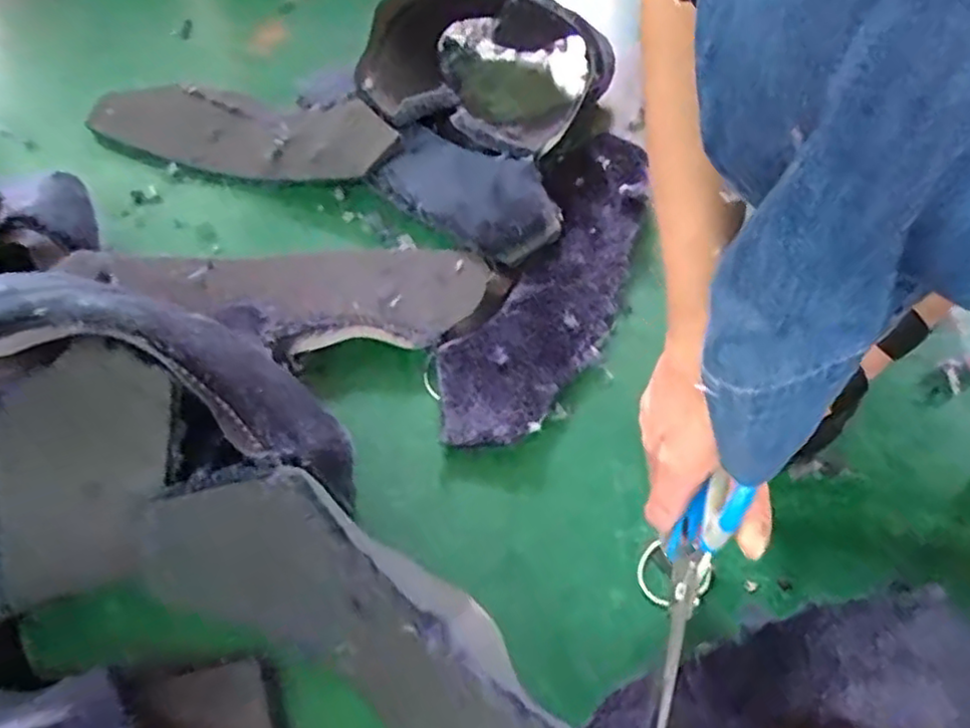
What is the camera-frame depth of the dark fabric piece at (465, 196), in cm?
58.6
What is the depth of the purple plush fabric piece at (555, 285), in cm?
53.2
